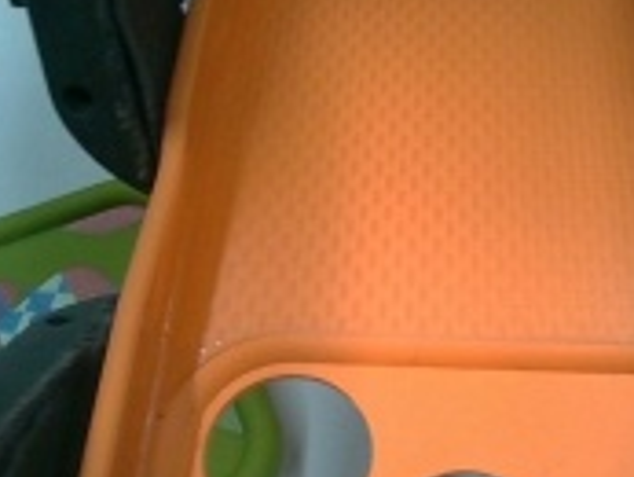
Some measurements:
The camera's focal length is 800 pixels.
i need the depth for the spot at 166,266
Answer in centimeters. About 8.0 cm from the camera.
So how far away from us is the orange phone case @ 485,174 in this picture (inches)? 3.4 in, roughly.
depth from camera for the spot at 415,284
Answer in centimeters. About 8.2 cm from the camera.
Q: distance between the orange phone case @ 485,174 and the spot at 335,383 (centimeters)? I get 2.8 cm.
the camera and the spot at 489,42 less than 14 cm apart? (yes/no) Yes.
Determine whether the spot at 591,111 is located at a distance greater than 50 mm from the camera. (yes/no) Yes.
